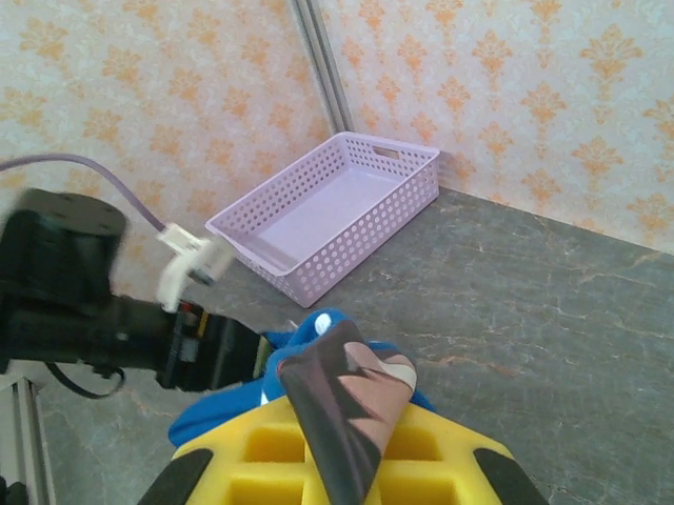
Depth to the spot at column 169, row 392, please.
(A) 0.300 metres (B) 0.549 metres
B
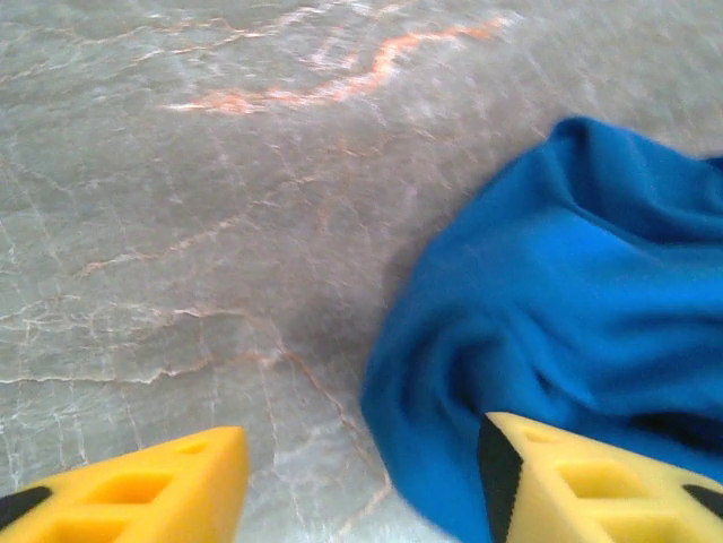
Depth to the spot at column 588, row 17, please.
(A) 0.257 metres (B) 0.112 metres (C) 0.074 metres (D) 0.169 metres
A
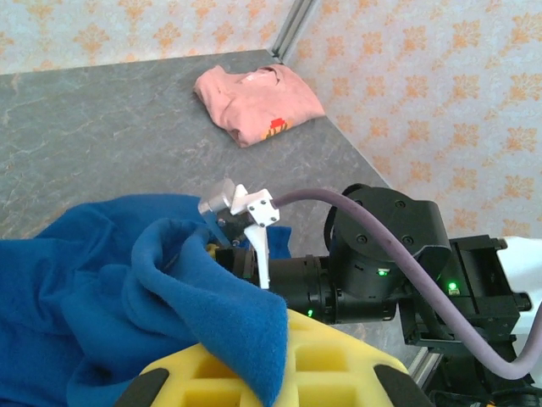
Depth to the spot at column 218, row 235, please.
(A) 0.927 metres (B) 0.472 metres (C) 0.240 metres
C
